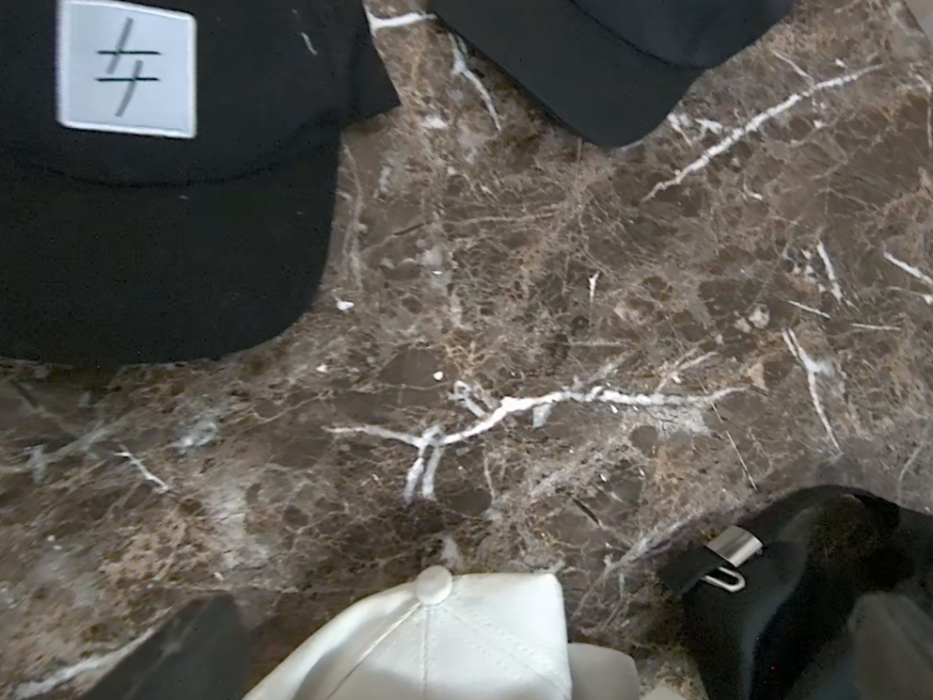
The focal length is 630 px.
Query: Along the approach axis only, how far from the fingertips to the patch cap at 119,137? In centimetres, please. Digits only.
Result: 19.7
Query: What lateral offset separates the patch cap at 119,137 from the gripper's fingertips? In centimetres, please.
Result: left: 17.8
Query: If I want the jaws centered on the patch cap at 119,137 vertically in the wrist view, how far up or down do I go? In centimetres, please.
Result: up: 1.4
